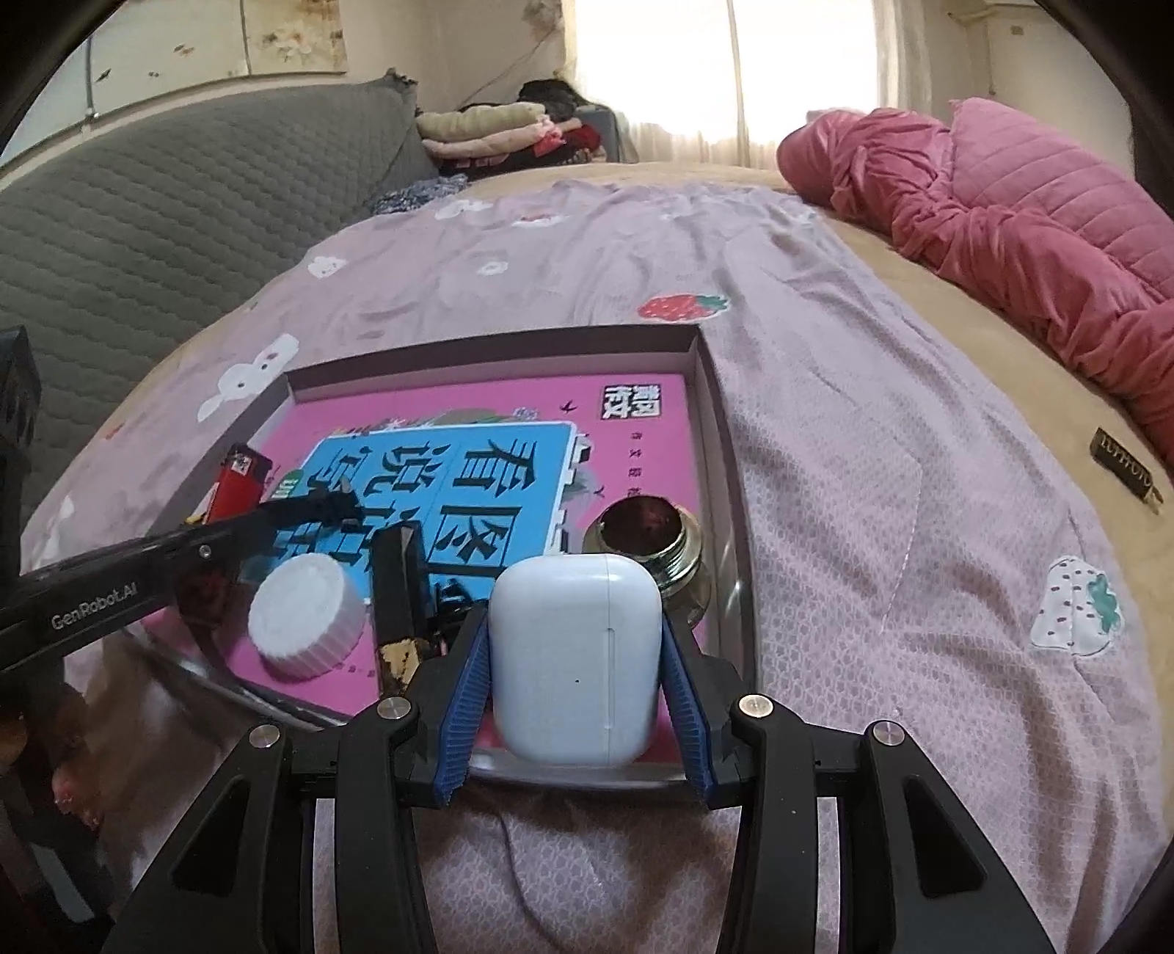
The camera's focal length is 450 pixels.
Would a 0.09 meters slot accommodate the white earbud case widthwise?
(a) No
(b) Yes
b
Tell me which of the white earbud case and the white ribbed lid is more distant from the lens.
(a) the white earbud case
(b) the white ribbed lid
b
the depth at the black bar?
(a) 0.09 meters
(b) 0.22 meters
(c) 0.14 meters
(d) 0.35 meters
c
